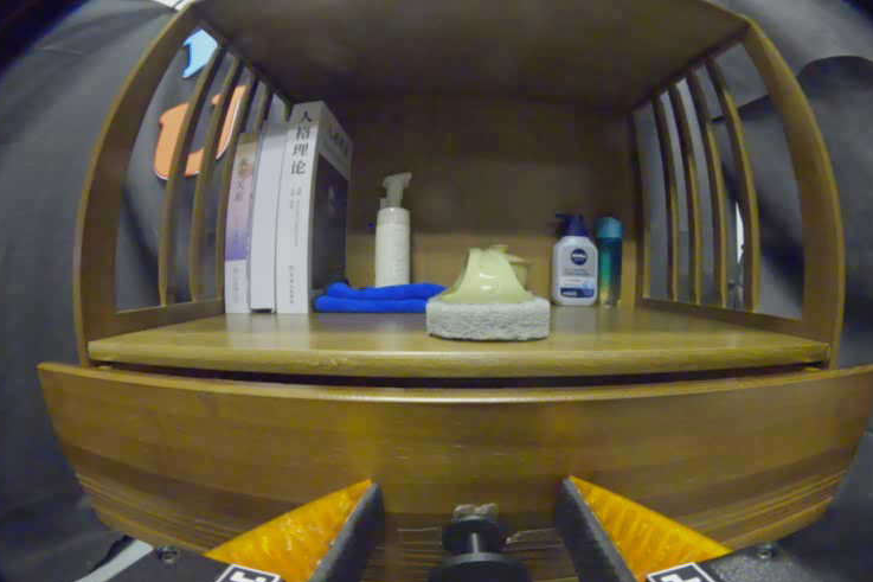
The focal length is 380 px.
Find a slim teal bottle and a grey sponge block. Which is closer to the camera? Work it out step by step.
Slim teal bottle: pixel (610, 232), depth ~ 47.6 cm
Grey sponge block: pixel (515, 321), depth ~ 19.6 cm
Compare the depths: 19.6 < 47.6
Closer: grey sponge block
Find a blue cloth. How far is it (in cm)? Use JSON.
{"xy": [399, 298], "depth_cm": 36.8}
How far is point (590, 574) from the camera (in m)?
0.091
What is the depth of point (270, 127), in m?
0.313
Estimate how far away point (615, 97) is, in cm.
42.7
